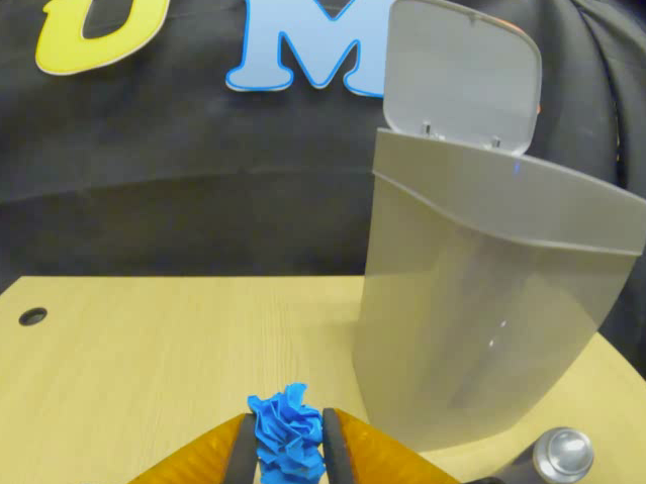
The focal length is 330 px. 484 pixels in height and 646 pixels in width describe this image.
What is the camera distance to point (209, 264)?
0.687 metres

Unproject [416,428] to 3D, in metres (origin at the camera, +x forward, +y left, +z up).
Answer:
(0.243, -0.092, -0.189)

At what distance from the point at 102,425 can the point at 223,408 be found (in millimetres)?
146

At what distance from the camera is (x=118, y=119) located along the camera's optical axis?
0.526 metres

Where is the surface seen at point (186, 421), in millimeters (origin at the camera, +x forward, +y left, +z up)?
(274, 143, -218)

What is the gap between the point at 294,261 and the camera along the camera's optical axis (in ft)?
2.379

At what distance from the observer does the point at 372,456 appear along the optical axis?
0.291ft

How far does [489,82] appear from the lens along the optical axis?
322mm

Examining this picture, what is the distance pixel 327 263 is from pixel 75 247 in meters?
0.599

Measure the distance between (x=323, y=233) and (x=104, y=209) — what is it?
487 mm

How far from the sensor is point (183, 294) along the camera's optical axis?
1.713 feet

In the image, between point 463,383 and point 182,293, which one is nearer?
point 463,383

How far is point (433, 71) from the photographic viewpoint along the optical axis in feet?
1.027

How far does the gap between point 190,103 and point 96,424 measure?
63.4 centimetres

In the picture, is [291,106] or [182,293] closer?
[182,293]

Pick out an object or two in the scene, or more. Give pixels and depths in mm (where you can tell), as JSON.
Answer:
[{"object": "garbage bin", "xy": [487, 310], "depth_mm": 187}, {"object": "pop can", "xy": [553, 462]}]

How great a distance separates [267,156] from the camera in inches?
24.77

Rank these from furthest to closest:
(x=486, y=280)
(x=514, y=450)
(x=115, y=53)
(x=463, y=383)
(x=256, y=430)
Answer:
1. (x=115, y=53)
2. (x=514, y=450)
3. (x=463, y=383)
4. (x=486, y=280)
5. (x=256, y=430)
